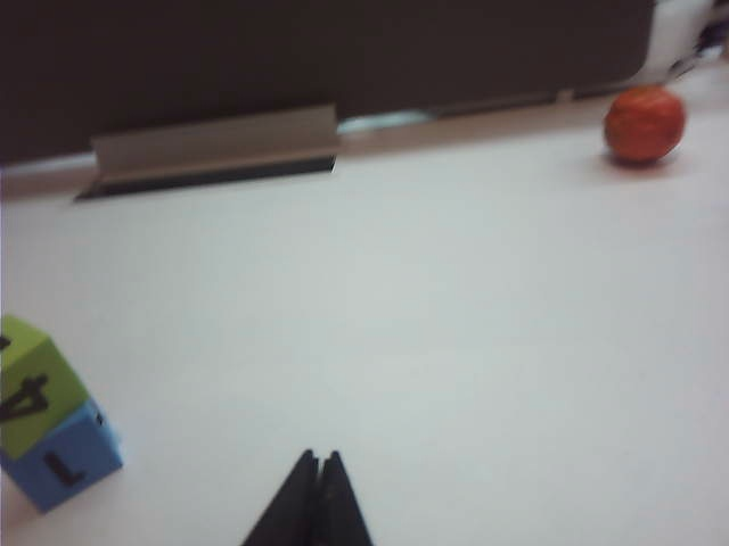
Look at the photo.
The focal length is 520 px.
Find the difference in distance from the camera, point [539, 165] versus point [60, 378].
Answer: 0.293m.
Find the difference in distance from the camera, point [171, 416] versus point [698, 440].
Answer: 0.079m.
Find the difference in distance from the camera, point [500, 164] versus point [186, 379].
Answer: 0.218m.
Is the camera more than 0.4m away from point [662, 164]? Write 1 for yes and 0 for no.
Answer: 1
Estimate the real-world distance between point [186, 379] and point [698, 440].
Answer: 0.339m.
